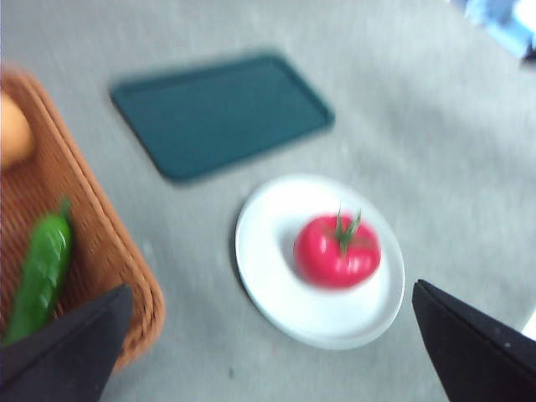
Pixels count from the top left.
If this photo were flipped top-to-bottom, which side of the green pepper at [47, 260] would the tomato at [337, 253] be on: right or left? right
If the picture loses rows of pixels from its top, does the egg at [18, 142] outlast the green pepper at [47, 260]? no
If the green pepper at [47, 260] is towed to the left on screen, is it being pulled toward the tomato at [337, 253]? no
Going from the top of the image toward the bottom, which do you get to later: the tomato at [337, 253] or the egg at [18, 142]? the tomato
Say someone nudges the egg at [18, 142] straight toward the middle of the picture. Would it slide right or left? right
